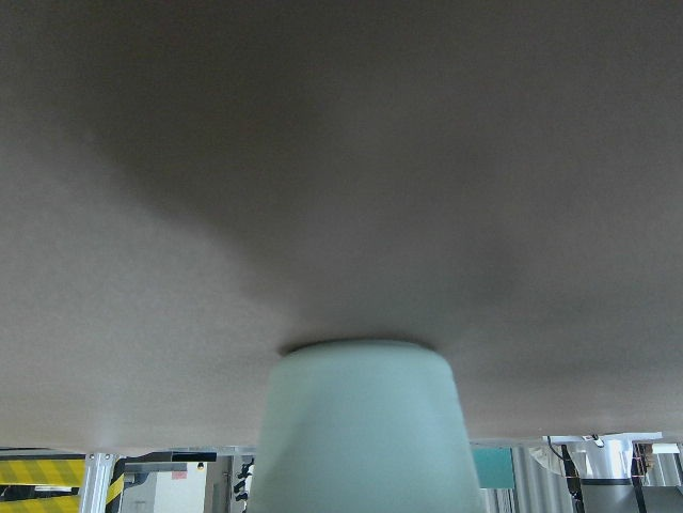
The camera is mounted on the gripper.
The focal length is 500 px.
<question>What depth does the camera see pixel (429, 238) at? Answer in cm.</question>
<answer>8.0</answer>
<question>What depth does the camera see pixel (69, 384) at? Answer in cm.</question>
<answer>20.6</answer>
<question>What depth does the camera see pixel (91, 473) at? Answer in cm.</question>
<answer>84.6</answer>
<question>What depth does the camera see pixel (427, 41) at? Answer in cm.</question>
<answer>4.3</answer>
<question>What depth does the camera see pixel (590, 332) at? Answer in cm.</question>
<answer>13.9</answer>
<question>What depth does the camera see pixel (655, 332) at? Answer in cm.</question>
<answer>14.0</answer>
